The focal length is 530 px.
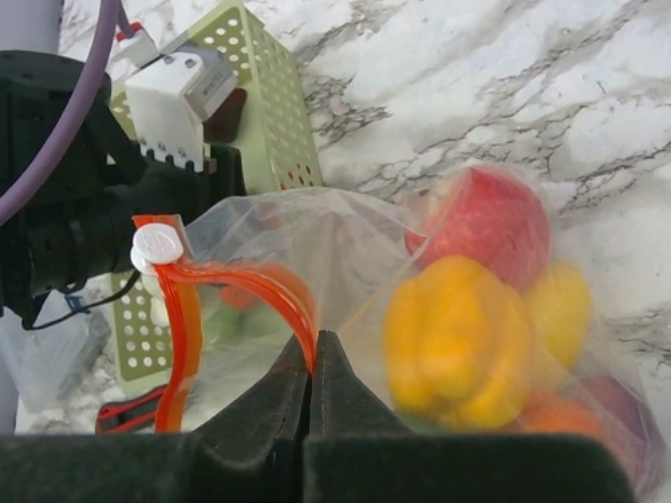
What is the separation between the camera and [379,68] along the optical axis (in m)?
0.457

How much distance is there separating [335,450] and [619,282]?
346 mm

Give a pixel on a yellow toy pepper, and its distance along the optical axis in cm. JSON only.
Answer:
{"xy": [456, 339], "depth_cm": 22.8}

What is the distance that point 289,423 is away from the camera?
83 mm

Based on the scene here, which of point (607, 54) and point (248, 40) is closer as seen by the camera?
point (607, 54)

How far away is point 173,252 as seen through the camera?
0.532ft

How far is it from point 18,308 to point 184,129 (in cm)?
14.2

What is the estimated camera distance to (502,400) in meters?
0.221

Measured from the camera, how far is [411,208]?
1.348ft

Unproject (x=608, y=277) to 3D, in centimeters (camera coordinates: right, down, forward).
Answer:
(17.5, 1.7, 33.3)

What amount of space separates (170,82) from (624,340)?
1.048ft

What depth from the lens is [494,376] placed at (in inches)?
8.75

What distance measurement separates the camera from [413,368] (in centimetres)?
23.2

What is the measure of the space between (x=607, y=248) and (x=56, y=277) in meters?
0.331

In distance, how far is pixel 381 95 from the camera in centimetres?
45.1

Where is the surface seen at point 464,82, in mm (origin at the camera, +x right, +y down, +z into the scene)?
(100, -131, 411)

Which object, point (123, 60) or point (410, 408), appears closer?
point (410, 408)

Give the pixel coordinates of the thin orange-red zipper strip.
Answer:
[184, 325]

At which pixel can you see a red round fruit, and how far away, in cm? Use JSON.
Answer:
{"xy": [489, 218], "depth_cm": 27.9}

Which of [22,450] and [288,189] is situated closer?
[22,450]
